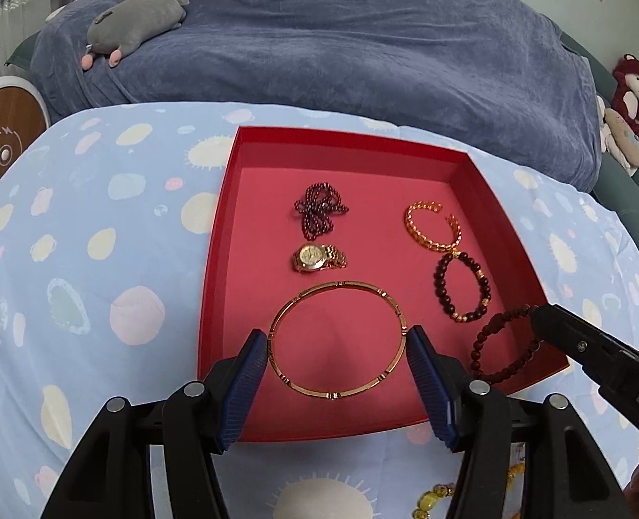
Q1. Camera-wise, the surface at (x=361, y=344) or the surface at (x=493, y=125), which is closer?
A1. surface at (x=361, y=344)

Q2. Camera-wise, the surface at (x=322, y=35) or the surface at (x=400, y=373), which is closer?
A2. surface at (x=400, y=373)

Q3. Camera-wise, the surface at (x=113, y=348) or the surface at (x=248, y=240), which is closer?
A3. surface at (x=113, y=348)

